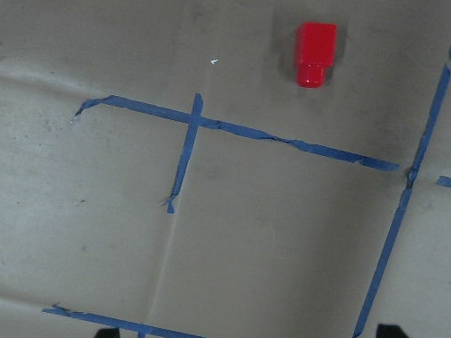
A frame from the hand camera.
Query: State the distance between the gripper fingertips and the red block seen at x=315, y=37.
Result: 305 millimetres
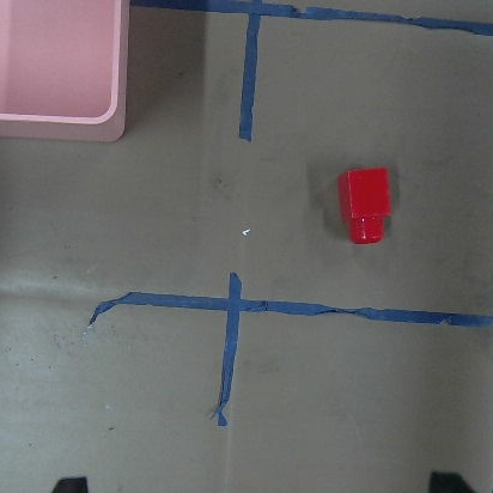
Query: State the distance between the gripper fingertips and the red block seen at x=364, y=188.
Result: 313 millimetres
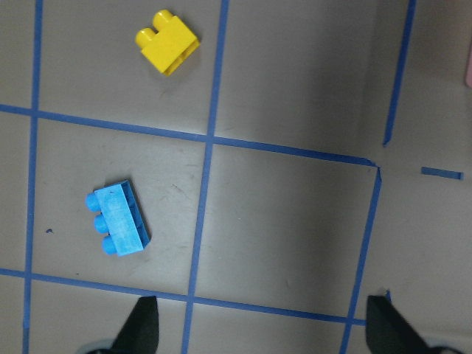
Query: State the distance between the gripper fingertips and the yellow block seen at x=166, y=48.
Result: 354 millimetres
